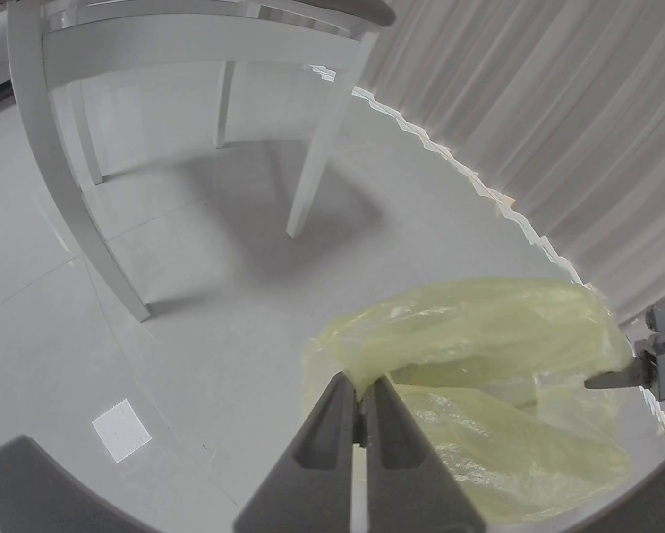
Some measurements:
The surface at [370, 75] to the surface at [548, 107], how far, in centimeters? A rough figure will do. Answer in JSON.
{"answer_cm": 102}
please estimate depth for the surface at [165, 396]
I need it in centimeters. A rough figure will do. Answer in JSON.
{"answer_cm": 30}
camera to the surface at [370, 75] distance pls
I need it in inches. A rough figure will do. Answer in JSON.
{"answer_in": 48}
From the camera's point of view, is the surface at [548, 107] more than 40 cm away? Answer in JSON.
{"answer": true}
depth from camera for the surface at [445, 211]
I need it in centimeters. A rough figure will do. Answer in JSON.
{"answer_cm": 83}
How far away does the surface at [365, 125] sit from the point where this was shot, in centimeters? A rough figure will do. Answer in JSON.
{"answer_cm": 103}
